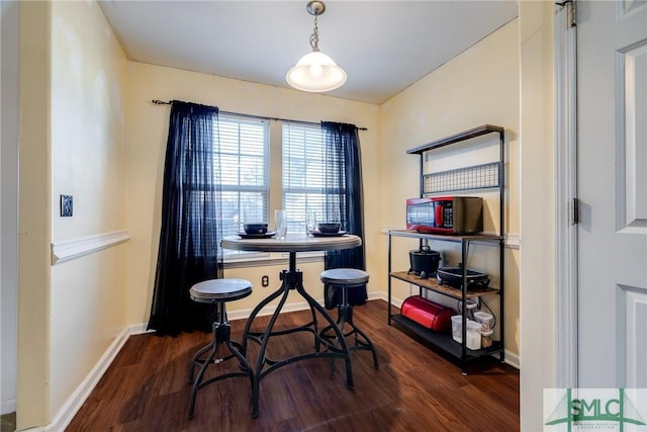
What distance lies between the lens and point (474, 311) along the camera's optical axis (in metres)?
2.20

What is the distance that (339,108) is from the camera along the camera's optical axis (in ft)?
11.1

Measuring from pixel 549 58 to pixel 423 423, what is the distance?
181 centimetres

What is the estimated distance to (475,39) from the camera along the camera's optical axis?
7.43 feet

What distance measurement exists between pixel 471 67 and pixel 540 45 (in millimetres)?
1384

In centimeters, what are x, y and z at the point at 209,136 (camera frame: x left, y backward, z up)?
(114, -272, 80)

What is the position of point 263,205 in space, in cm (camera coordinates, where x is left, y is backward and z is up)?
(68, -307, 11)

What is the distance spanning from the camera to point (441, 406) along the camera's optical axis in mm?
1555

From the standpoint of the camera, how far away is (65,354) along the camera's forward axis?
4.74 feet

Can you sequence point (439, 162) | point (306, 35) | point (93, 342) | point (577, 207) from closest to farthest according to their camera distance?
point (577, 207) < point (93, 342) < point (306, 35) < point (439, 162)

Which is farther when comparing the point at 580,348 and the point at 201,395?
the point at 201,395

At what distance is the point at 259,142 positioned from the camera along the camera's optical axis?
306cm

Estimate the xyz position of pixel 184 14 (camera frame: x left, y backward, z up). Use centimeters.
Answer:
(102, -200, 148)

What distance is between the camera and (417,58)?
254 cm

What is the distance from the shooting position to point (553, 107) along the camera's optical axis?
111 cm

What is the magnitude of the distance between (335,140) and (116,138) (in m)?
2.14

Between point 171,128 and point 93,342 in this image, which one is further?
point 171,128

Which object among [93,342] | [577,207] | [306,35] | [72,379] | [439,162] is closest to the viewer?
[577,207]

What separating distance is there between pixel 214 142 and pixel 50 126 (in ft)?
4.88

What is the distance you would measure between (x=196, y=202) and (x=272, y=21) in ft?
5.54

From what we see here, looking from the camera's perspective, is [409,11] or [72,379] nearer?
[72,379]

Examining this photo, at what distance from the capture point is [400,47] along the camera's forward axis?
237 cm

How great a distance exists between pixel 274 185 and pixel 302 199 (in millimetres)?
379
